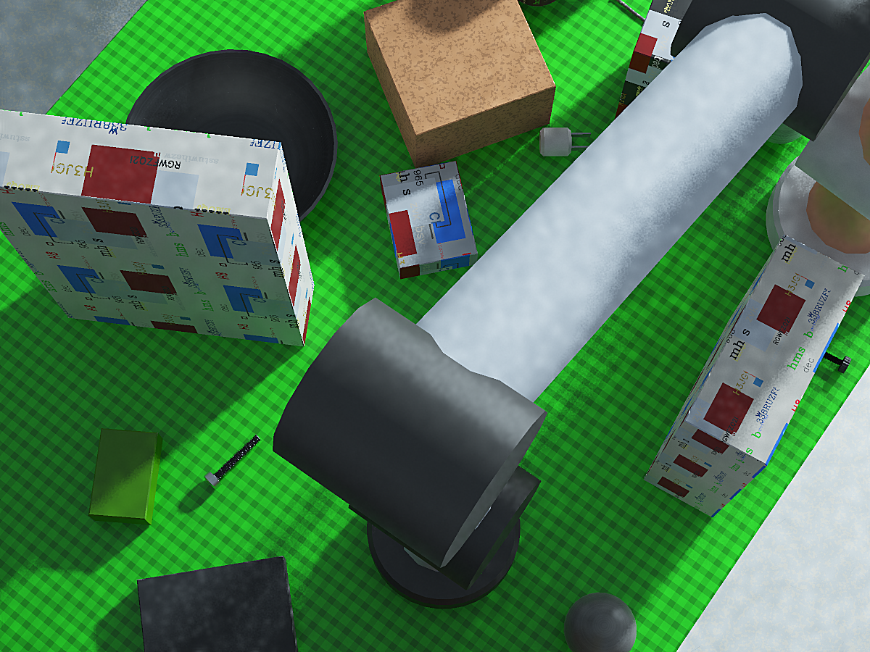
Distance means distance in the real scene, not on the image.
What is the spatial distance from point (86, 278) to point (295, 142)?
0.247m

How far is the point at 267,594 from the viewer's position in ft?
3.856

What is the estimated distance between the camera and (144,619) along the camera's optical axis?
3.837ft

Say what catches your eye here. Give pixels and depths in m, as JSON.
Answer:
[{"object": "bolt", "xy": [229, 464], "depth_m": 1.217}, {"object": "ball", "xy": [599, 624], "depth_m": 1.134}]

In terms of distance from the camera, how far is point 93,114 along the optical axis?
1322mm

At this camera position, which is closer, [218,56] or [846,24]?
[846,24]

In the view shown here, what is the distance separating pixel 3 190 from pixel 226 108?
36.1 cm

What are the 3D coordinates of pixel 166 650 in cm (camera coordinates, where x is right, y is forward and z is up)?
(-21.1, 116.2, -25.4)

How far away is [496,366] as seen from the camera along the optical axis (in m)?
0.722

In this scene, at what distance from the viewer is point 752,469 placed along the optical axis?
1043 millimetres

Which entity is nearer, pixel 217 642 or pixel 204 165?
pixel 204 165

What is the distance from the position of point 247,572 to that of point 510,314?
526 mm

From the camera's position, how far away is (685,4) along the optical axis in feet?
3.874

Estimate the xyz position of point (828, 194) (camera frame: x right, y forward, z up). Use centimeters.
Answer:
(31.7, 119.6, 10.6)

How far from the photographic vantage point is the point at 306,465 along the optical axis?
0.720 meters

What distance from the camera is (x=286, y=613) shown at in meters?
1.171

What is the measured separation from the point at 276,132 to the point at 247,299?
0.221 meters

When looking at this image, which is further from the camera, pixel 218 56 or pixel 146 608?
pixel 218 56
